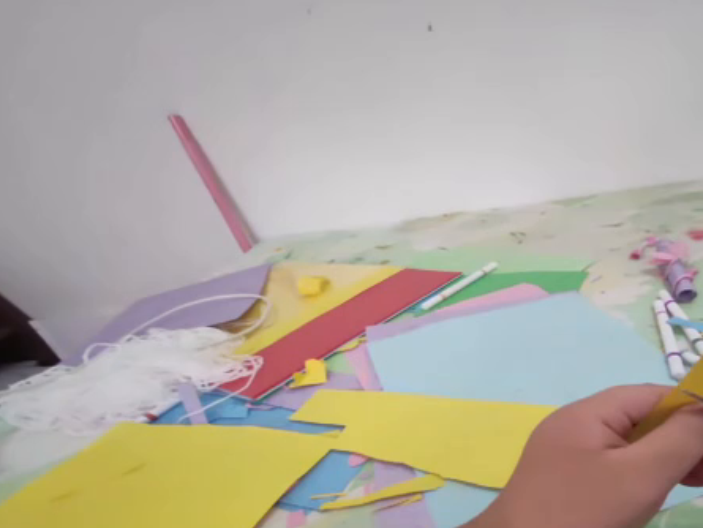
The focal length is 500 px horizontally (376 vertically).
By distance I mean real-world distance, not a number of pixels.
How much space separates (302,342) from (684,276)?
374 millimetres

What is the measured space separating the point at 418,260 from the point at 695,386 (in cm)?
56.2

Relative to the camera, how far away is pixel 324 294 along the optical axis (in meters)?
0.643

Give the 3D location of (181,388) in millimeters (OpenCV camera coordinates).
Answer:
(-149, 146, 480)

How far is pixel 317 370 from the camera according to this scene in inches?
17.49

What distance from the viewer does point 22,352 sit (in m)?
1.466

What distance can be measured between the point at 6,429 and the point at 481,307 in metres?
0.467

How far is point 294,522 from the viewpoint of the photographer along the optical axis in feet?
0.912

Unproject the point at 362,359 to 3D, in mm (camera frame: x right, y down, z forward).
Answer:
(6, 106, 445)

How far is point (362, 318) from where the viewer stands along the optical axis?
53.8 cm

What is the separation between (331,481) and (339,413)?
8.3 cm

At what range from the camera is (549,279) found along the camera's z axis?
50.9 centimetres

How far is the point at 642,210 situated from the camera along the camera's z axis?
0.666m

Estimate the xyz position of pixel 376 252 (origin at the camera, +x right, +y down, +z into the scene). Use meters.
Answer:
(0.038, -0.021, 0.783)

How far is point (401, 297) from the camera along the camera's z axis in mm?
570

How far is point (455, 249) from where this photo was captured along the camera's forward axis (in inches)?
27.61
